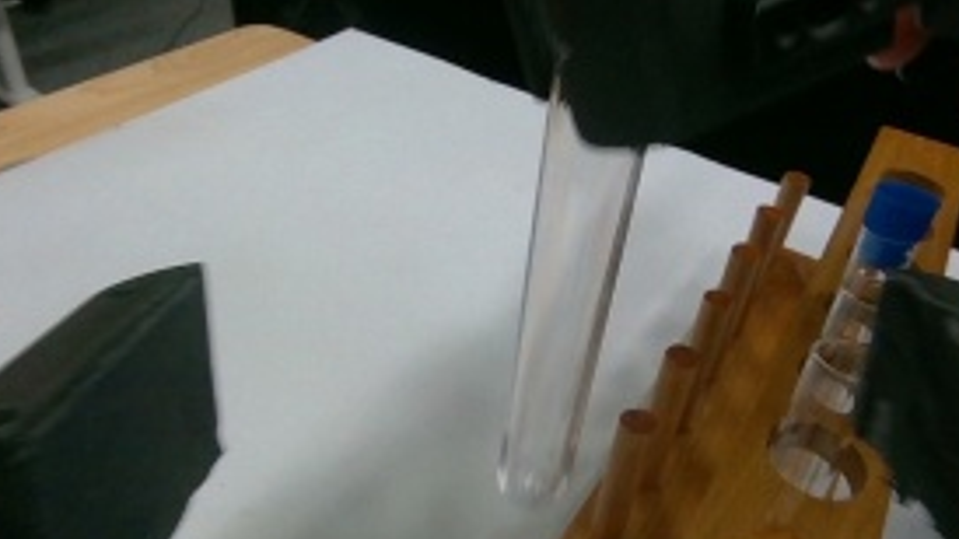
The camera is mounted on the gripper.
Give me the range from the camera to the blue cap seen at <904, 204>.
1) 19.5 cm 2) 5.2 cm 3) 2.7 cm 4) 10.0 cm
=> 1
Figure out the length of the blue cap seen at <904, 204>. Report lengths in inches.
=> 0.9 in.
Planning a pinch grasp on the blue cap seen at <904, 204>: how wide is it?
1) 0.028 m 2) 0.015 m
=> 2
